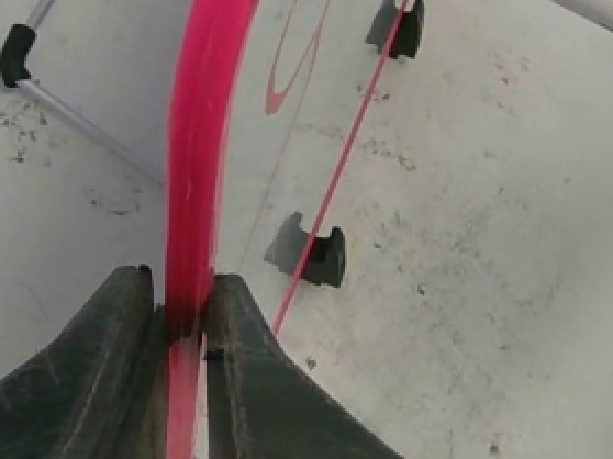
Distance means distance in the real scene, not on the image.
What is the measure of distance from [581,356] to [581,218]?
0.262ft

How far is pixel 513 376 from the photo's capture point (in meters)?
0.486

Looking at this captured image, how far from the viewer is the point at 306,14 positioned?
469 mm

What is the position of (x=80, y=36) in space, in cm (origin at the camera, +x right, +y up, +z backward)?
(-9.6, 8.2, -39.1)

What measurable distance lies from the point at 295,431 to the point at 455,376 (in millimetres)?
389

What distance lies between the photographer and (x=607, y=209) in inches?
22.26

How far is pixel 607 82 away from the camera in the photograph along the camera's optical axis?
1.966 feet

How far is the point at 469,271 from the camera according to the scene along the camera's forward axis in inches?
19.22

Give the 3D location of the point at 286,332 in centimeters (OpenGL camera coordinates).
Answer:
(-1.0, -4.4, -41.4)

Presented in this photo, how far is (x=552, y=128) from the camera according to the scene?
1.828ft

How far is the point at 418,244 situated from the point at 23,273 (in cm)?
20.1

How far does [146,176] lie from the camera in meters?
0.392

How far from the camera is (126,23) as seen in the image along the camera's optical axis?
406 millimetres

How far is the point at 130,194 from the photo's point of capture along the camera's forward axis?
0.386 meters

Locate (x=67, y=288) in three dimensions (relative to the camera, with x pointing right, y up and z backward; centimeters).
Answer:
(-9.2, -2.3, -36.0)
